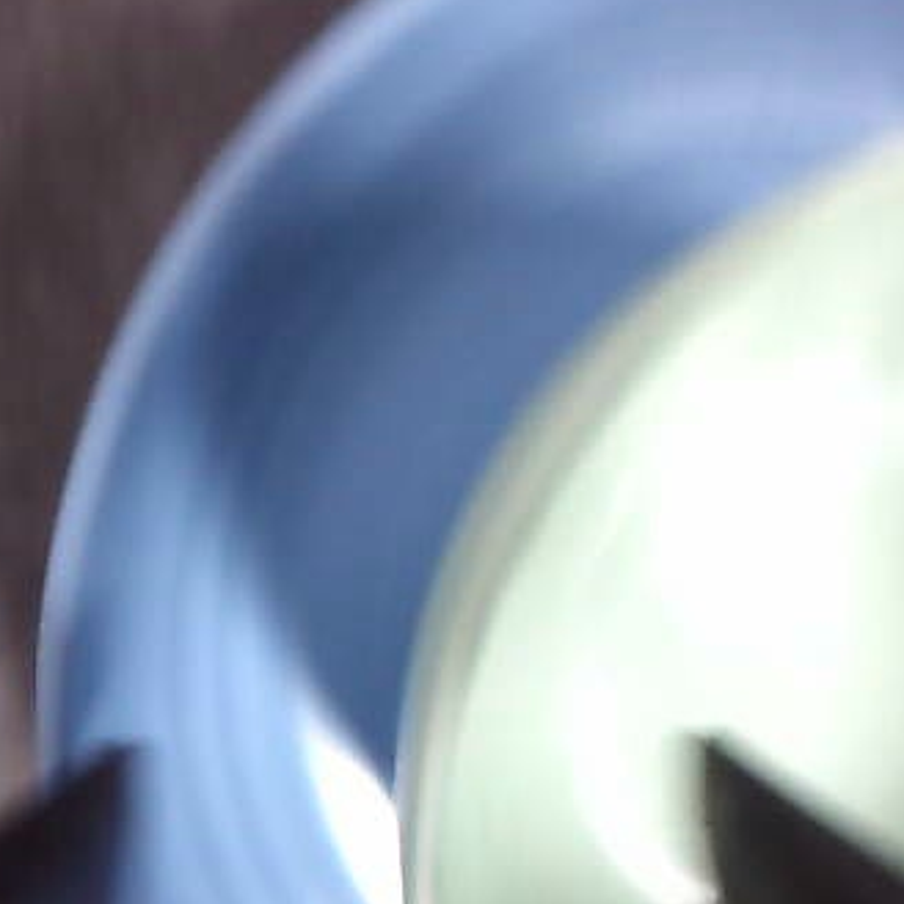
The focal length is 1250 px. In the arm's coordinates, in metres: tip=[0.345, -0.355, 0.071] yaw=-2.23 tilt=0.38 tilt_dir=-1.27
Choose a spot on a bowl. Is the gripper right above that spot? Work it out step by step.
Bowl: pixel (894, 638)
Going straight down, the gripper lands at: (427, 770)
Offset right in the image: about 0.077 m
Offset up in the image: about 0.003 m
Image right, in the arm's axes = (cos(yaw), sin(yaw)) = (cos(-2.23), sin(-2.23)) = (-0.612, -0.790)
Image up, in the arm's axes = (-sin(yaw), cos(yaw)) = (0.790, -0.612)
Move = offset right * image right + offset up * image up = 0.077 * (-0.612, -0.790) + 0.003 * (0.790, -0.612) = (-0.045, -0.063) m
Goal = tip + move = (0.345, -0.355) + (-0.045, -0.063) = (0.300, -0.418) m
Length of the move = sqrt((-0.045)^2 + (-0.063)^2) = 0.077 m
Lined up (within 0.02 m)? 0.077 >= 0.02, so no
